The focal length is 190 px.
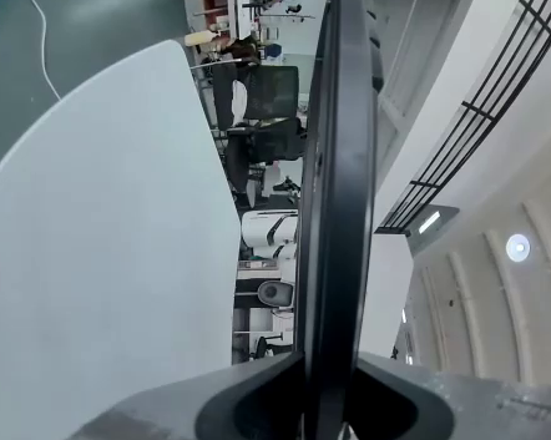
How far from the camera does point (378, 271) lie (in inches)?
125.52

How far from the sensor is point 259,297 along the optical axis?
2.143 metres

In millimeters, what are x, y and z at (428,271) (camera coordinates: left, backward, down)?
(-5167, -4918, 1585)

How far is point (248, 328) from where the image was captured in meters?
2.877

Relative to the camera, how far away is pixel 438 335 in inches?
143.84

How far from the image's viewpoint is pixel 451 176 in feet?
7.577

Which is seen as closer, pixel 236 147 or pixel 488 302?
pixel 236 147

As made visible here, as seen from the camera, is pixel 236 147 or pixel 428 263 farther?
pixel 428 263

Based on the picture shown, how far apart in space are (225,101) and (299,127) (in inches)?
29.57

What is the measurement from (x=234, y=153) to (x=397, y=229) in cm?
379.0

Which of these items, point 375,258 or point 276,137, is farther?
point 375,258

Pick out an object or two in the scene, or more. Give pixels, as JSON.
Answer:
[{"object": "keyboard", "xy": [335, 181]}, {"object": "desk", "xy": [87, 256]}]

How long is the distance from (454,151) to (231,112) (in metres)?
2.938

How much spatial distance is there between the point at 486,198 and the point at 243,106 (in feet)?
14.895

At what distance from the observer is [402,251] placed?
132.65 inches

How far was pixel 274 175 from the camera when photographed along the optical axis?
2.521 meters

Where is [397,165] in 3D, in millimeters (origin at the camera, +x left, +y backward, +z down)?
(-1629, -2272, -832)

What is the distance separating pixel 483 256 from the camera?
3.026 m
